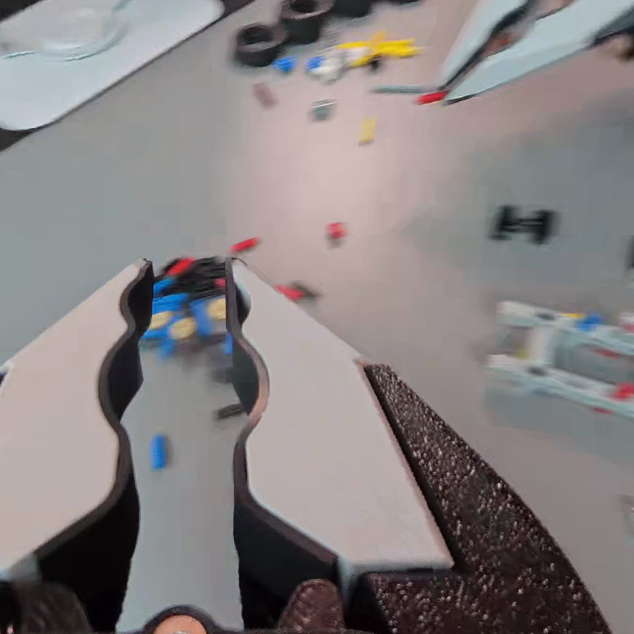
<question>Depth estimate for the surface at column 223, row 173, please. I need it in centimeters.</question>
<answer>34.2 centimeters.</answer>
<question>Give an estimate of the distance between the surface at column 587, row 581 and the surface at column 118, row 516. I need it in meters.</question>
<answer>0.221 meters.</answer>
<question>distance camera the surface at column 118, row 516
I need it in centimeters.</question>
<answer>6.5 centimeters.</answer>
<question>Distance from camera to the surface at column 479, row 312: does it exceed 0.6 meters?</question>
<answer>No.</answer>
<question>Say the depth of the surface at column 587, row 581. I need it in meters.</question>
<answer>0.228 meters.</answer>
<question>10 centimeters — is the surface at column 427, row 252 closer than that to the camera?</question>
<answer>No.</answer>
